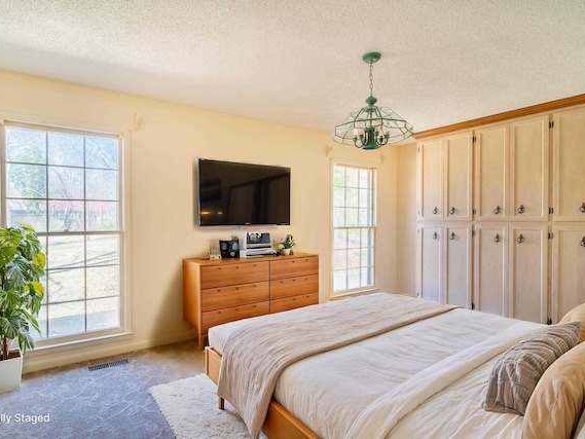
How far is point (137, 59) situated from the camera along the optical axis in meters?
2.44

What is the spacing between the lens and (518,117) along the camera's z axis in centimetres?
365

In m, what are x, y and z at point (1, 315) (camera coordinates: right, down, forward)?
(-2.23, 0.73, 2.43)

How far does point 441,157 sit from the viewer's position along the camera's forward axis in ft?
14.3

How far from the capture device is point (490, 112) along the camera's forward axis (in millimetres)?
3724

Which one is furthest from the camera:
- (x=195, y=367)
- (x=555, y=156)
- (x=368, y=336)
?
(x=555, y=156)

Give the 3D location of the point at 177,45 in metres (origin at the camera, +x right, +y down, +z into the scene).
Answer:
(-0.81, -1.22, 2.25)

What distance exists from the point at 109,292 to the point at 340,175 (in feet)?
11.0

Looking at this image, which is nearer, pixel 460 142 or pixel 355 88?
pixel 355 88

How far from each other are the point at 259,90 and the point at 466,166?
108 inches

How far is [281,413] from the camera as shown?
1.57 meters

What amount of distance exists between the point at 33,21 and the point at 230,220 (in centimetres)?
232

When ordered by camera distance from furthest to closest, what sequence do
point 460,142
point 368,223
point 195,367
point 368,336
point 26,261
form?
point 368,223 > point 460,142 > point 195,367 > point 26,261 > point 368,336

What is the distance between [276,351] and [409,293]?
13.5 ft

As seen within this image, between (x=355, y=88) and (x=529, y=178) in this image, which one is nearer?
(x=355, y=88)

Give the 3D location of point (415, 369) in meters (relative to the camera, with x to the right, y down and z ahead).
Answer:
(0.59, 0.73, 1.58)

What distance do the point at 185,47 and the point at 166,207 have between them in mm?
1655

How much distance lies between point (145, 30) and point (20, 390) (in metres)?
2.77

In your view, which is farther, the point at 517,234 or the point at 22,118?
the point at 517,234

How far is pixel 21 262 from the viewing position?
2369 millimetres

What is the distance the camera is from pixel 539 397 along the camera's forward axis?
1030mm

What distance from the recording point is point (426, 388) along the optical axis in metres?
1.36

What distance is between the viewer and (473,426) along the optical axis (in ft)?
3.84
